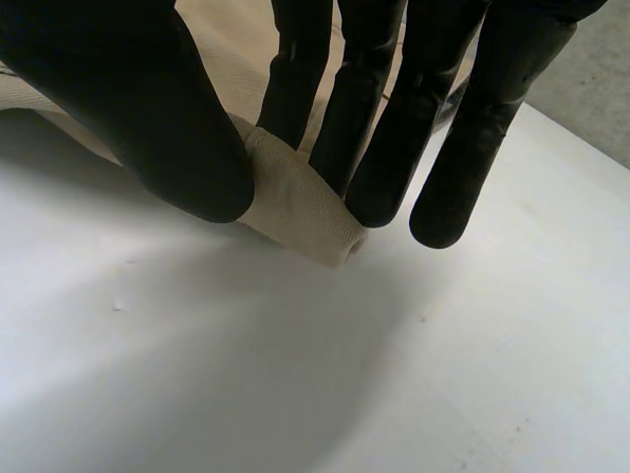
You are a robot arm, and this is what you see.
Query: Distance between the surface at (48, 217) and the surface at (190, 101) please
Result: 94 mm
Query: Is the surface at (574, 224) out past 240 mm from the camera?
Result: Yes
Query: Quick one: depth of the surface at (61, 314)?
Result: 115 mm
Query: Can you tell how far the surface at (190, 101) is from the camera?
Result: 69 mm
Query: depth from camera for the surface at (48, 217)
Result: 134 mm
